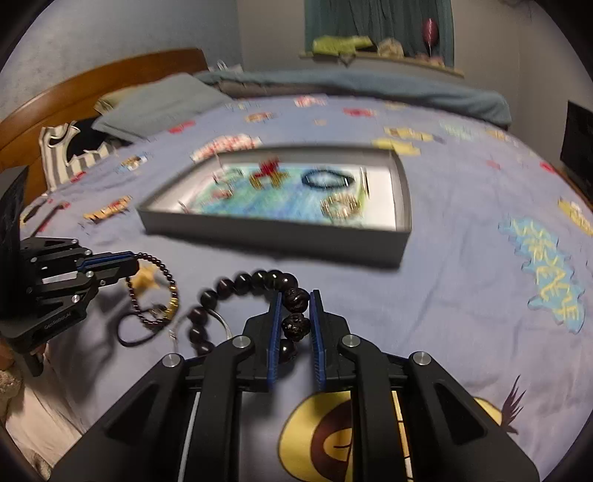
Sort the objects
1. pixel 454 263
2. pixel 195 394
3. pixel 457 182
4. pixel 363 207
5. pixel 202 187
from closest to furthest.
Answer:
pixel 195 394 < pixel 454 263 < pixel 363 207 < pixel 457 182 < pixel 202 187

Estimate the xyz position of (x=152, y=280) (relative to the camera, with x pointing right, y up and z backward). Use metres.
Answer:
(-0.134, -0.035, -0.186)

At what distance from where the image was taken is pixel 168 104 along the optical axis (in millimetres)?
801

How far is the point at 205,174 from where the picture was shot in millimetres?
348

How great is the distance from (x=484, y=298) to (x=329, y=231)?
0.447 feet

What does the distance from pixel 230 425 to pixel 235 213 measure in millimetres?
226

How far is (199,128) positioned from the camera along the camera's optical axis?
656mm

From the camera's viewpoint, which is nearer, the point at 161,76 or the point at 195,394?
the point at 195,394

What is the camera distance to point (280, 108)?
0.77 metres

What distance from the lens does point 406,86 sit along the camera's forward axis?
0.82 meters

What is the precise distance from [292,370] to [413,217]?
181 millimetres

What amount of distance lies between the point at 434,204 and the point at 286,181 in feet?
0.62

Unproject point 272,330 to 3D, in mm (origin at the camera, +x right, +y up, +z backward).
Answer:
(-9, -36, -89)

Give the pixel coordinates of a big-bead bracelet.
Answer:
(237,285)

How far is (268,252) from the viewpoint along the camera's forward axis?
194 mm

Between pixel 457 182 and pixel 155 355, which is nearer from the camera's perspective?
pixel 155 355

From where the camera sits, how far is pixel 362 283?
0.16 m

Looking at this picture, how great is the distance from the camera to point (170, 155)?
1.590 feet
